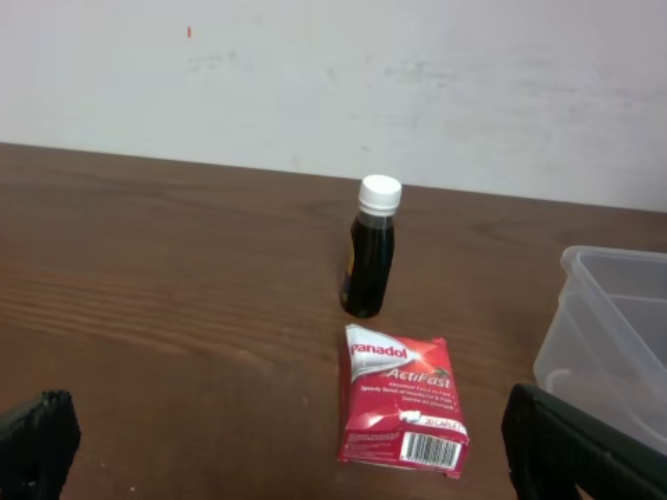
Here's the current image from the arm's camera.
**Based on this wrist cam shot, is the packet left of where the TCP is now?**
No.

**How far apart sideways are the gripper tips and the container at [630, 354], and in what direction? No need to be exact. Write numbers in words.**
One hundred seventy-five millimetres right.

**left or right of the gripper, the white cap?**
Right.

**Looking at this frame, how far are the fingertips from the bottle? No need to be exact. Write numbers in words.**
Two hundred fifty-five millimetres.

